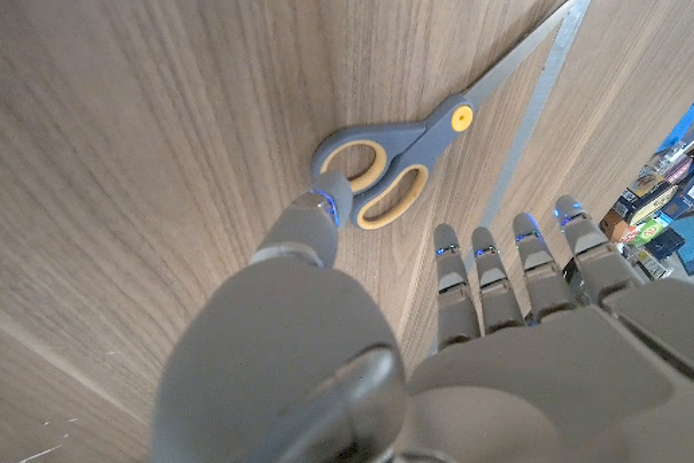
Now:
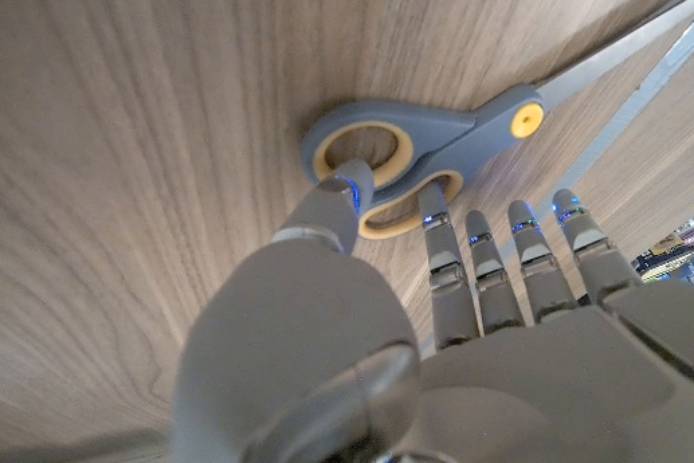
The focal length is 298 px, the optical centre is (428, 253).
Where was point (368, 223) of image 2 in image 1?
[365, 217]
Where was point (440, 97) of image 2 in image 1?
[395, 116]
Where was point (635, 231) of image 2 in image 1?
[602, 177]
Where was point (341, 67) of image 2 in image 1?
[325, 116]
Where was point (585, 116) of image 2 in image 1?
[510, 98]
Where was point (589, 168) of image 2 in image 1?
[532, 135]
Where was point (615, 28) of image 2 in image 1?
[506, 36]
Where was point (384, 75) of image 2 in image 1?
[353, 113]
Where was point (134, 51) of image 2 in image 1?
[207, 141]
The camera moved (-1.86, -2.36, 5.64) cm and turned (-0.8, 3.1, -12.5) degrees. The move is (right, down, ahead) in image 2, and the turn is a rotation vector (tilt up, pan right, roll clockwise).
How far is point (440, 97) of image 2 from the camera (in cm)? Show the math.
Match in image 1: (395, 116)
Lens distortion: small, but non-square pixels can throw off triangulation
Estimated depth: about 13.4 cm
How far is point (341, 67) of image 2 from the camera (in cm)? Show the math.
Match in image 1: (325, 116)
Lens distortion: small, but non-square pixels can throw off triangulation
Estimated depth: about 11.3 cm
